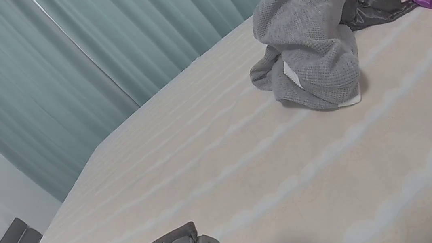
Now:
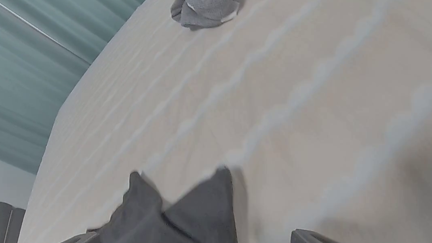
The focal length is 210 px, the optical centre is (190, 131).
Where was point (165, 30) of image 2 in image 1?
[241, 96]
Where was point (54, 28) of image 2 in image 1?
[109, 65]
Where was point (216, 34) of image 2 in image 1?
[331, 123]
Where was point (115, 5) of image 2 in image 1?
[174, 54]
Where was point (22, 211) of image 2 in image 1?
[37, 234]
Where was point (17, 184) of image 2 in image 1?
[39, 206]
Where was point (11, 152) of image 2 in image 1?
[42, 172]
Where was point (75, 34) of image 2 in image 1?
[129, 75]
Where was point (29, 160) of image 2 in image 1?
[57, 185]
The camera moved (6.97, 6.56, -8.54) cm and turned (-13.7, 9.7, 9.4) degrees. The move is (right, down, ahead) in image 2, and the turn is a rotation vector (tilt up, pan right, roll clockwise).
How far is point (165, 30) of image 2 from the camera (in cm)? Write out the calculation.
Same point in image 1: (241, 96)
Lens distortion: too large to triangulate
Depth by eye: about 46.1 cm
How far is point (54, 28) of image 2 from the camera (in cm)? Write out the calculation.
Same point in image 1: (109, 65)
Lens distortion: too large to triangulate
Depth by eye: about 125.6 cm
